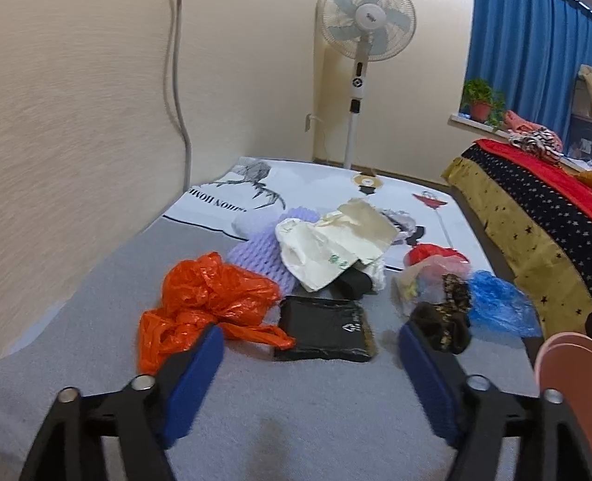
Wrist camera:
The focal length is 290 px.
**The spot at pixel (330, 290): less than 10 cm from camera? (Y/N)**
N.

**How far does the spot at pixel (303, 417) lie from the point of view of this shot, in centimeters? Leave out the unit.**
17.5

**Is it the spot at pixel (356, 84) or the spot at pixel (161, 314) that's closer to the camera?**
spot at pixel (161, 314)

**am i right that the spot at pixel (344, 176) is further from camera than the spot at pixel (338, 417)
(Y/N)**
Y.

**what is distance of the spot at pixel (194, 430) to the camera
Give it in centimeters. Leave out the unit.**
15.6

**For the log: distance between the spot at pixel (356, 84) and the spot at pixel (330, 290), in centimeters? Leave out the unit.**
121.6

**Find the distance between the spot at pixel (194, 430) and the spot at pixel (161, 314). Give it in centimeters. Leave out the unit.**
10.2

